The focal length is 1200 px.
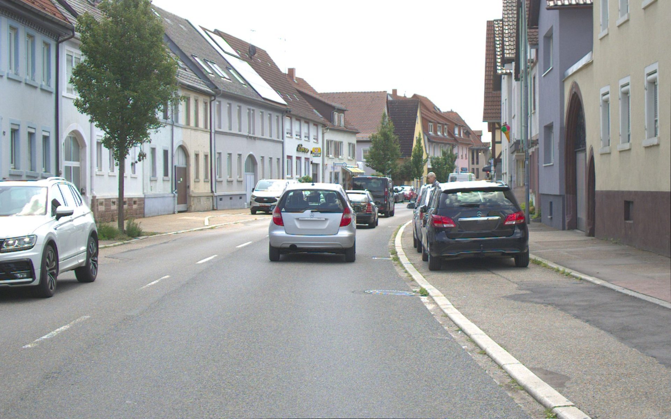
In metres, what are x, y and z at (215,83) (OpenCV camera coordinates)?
(-6.68, -6.87, 68.08)

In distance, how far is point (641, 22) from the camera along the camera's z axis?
956 inches

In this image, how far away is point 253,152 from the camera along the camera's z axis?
76.6 m

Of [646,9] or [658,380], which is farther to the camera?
[646,9]

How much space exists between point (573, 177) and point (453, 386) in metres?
26.3

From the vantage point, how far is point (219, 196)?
68.4 meters

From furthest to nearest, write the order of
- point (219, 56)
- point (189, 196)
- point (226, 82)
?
point (219, 56), point (226, 82), point (189, 196)

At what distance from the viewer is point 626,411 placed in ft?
26.6

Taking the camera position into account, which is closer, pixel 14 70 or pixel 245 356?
pixel 245 356

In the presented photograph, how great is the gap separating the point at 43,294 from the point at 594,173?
65.5ft

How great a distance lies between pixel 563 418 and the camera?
315 inches

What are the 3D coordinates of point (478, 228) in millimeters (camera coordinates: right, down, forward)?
(2500, 396, 20538)

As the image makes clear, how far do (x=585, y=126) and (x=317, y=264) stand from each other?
44.3ft

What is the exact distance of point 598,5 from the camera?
34268 millimetres

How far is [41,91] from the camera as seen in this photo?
124ft

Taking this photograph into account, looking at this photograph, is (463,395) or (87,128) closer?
(463,395)

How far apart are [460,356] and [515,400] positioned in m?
2.07

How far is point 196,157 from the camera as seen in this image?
210 ft

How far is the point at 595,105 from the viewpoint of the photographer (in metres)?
30.4

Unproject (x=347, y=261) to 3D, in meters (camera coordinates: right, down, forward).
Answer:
(0.29, 1.13, 24.44)

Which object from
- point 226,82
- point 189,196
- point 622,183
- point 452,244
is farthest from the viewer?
point 226,82

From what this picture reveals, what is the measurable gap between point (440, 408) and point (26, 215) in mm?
9958

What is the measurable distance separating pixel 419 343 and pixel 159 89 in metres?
26.5
